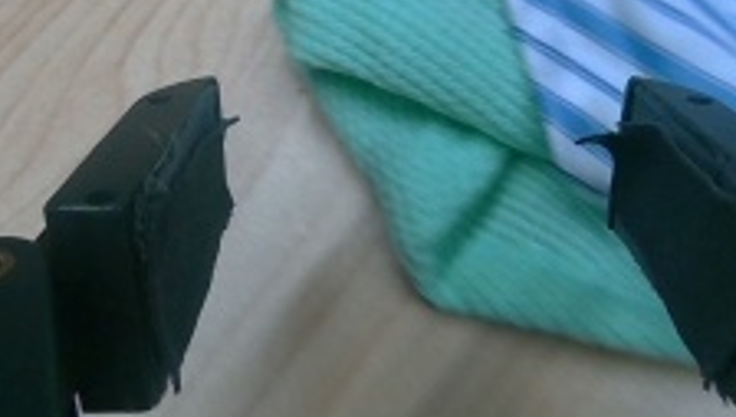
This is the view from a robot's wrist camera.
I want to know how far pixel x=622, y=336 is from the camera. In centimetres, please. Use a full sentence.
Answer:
The estimated depth of pixel x=622, y=336 from the camera is 11.8cm.
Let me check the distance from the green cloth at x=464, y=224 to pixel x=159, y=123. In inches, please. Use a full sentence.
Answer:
The vector from the green cloth at x=464, y=224 to pixel x=159, y=123 has a length of 2.0in.
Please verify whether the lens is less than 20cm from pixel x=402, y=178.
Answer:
Yes.
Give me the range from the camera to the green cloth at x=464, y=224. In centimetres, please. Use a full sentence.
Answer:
The z-distance from the camera to the green cloth at x=464, y=224 is 11.6cm.
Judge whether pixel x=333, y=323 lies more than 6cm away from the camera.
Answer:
Yes.
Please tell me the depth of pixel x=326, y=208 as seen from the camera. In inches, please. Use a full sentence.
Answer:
From the viewpoint of this photo, pixel x=326, y=208 is 5.2in away.
